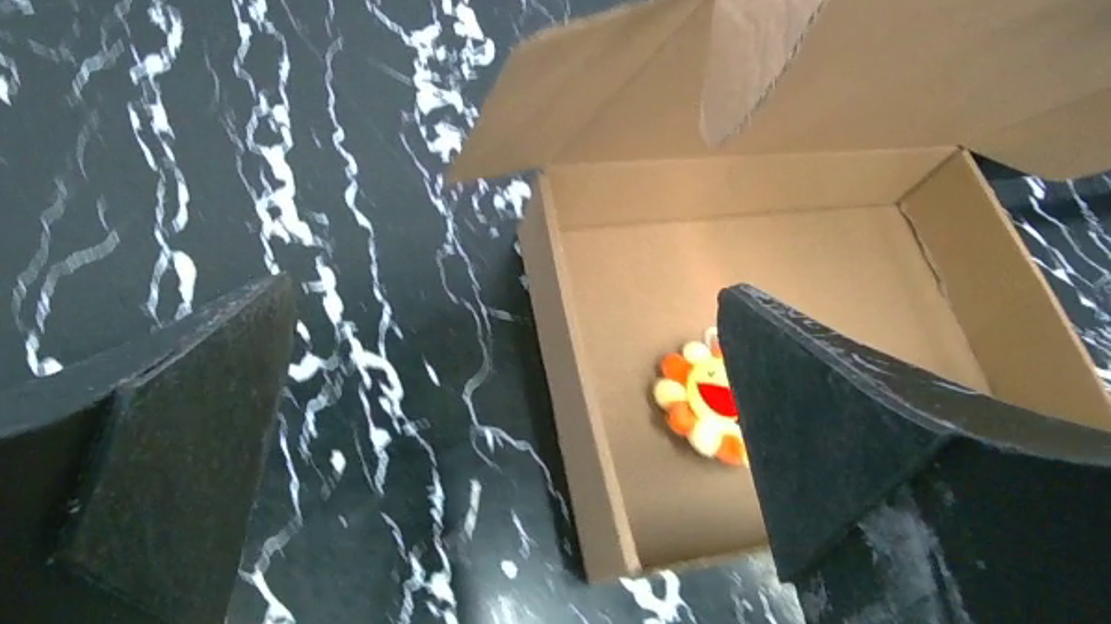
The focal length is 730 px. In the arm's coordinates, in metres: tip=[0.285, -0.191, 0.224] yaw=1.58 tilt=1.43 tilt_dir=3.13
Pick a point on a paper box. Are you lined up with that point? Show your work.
Paper box: at (810, 75)
Spot straight below the gripper: (422, 496)
Error right in the picture ~ 0.127 m
Error up in the picture ~ 0.132 m
Picture right, in the arm's axes = (cos(yaw), sin(yaw)) = (cos(1.58), sin(1.58)) = (-0.009, 1.000)
Picture up, in the arm's axes = (-sin(yaw), cos(yaw)) = (-1.000, -0.009)
Move = error right * picture right + error up * picture up = 0.127 * (-0.009, 1.000) + 0.132 * (-1.000, -0.009) = (-0.133, 0.126) m
Goal = tip + move = (0.285, -0.191) + (-0.133, 0.126) = (0.152, -0.065) m
Distance to move = sqrt((-0.133)**2 + 0.126**2) = 0.183 m
Lined up (within 0.02 m)? 0.183 >= 0.02, so no
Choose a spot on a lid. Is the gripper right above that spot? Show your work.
Lid: at (922, 4)
Spot straight below the gripper: (422, 496)
Error right in the picture ~ 0.132 m
Error up in the picture ~ 0.115 m
Picture right, in the arm's axes = (cos(yaw), sin(yaw)) = (cos(1.58), sin(1.58)) = (-0.009, 1.000)
Picture up, in the arm's axes = (-sin(yaw), cos(yaw)) = (-1.000, -0.009)
Move = error right * picture right + error up * picture up = 0.132 * (-0.009, 1.000) + 0.115 * (-1.000, -0.009) = (-0.116, 0.131) m
Goal = tip + move = (0.285, -0.191) + (-0.116, 0.131) = (0.169, -0.060) m
Distance to move = sqrt((-0.116)**2 + 0.131**2) = 0.175 m
Lined up (within 0.02 m)? 0.175 >= 0.02, so no
